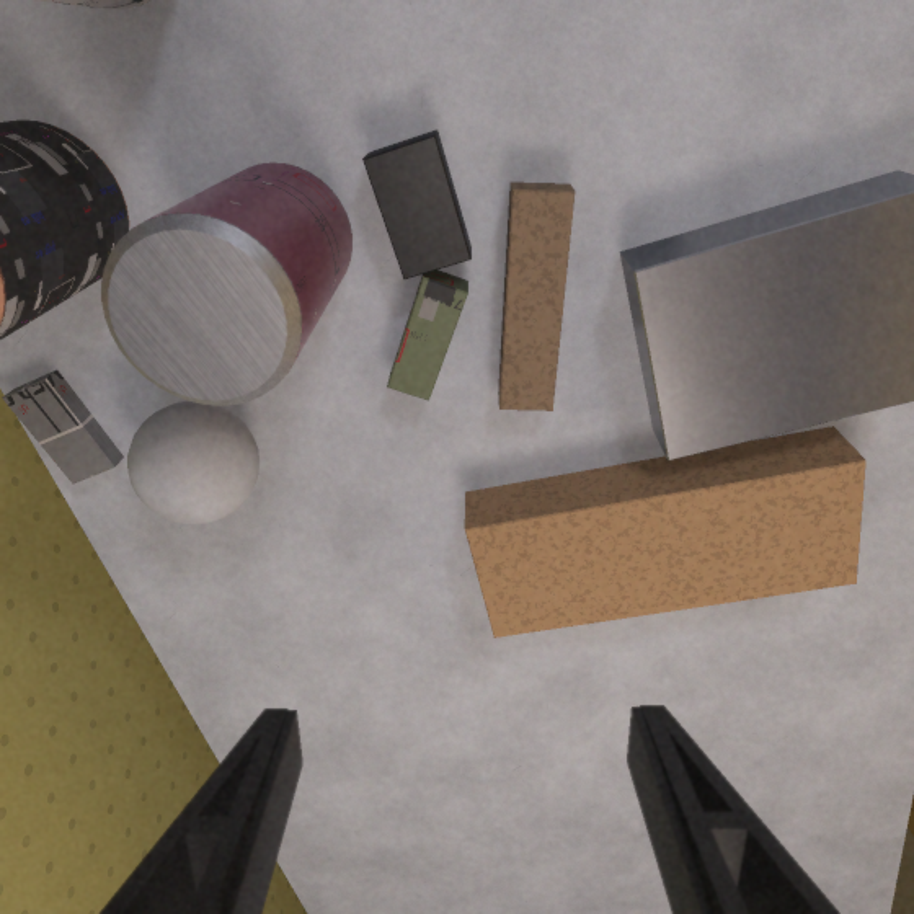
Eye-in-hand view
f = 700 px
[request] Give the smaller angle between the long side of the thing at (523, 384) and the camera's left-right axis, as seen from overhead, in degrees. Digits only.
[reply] 89
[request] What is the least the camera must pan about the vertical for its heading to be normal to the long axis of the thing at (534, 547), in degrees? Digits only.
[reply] 13
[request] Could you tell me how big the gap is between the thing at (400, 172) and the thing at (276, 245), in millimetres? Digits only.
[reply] 18
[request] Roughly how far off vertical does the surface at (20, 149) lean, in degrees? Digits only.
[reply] 0
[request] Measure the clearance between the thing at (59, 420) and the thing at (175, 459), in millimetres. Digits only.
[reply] 28
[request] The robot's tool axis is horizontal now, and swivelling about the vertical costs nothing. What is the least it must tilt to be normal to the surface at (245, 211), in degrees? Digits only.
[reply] 0
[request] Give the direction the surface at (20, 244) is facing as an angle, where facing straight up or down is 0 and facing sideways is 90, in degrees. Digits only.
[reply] 90
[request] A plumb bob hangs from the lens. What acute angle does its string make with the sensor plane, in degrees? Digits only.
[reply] 60
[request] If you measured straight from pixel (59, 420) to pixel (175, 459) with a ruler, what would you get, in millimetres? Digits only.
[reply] 92
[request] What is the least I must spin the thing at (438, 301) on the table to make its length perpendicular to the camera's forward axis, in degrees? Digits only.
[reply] 71
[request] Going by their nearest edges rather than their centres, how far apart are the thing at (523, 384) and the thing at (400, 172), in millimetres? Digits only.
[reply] 16
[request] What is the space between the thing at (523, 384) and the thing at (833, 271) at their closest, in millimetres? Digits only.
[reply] 27
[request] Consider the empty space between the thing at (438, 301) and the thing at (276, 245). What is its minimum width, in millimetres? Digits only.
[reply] 35
